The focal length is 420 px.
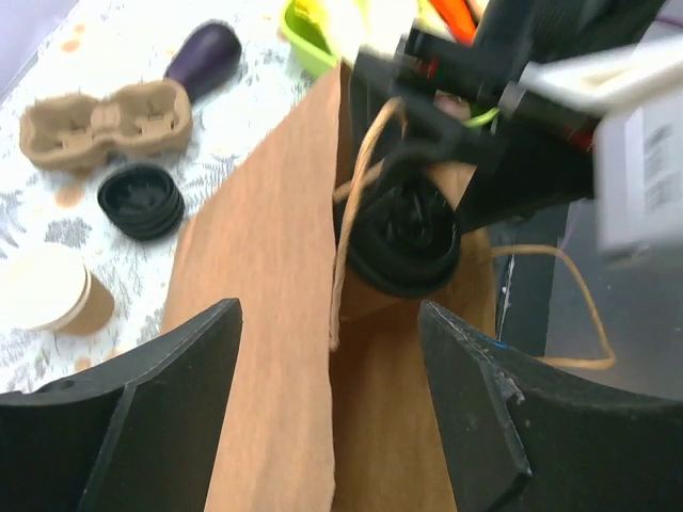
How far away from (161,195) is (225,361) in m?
0.45

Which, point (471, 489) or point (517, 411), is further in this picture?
point (471, 489)

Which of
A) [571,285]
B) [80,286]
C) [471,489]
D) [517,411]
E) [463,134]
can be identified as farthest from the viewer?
[571,285]

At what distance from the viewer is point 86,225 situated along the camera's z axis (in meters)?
0.55

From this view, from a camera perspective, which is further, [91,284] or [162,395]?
[91,284]

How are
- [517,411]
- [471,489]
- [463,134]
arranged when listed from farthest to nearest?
[463,134], [471,489], [517,411]

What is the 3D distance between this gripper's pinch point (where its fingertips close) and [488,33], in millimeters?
119

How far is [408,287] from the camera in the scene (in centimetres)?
24.0

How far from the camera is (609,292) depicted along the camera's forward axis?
0.53 metres

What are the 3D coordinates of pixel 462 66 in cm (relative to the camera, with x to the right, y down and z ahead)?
(4.9, -7.3, 15.6)

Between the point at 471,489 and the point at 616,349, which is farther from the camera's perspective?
the point at 616,349

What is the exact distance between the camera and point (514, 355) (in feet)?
0.31

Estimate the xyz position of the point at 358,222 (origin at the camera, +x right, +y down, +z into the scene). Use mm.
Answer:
(14, -21, 231)

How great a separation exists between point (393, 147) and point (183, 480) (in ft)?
0.51

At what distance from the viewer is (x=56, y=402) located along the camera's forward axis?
0.06 m

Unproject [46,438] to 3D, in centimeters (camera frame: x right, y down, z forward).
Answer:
(-3.5, 2.2, 5.1)

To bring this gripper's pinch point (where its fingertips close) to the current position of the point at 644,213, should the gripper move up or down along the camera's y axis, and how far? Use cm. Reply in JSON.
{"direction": "up", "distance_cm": 2.9}

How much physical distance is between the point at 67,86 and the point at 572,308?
31.39 inches

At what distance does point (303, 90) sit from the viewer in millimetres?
650

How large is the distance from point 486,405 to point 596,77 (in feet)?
0.31

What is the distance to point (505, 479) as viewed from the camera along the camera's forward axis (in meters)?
0.08

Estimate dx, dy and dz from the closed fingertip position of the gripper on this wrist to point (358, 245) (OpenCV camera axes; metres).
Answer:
(0.015, -0.026, 0.083)

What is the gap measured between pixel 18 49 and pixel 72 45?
0.08m

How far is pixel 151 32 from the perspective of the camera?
69.2cm

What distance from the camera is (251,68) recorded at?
0.67m

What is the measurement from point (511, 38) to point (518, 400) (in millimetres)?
129

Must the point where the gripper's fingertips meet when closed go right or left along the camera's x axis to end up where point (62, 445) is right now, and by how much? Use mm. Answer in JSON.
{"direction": "left", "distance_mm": 34}
